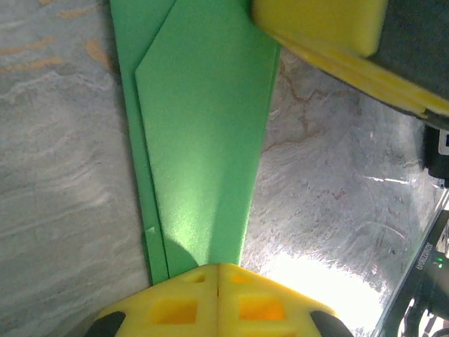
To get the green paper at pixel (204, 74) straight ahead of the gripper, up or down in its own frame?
Up

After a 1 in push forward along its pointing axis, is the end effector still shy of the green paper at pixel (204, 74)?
No

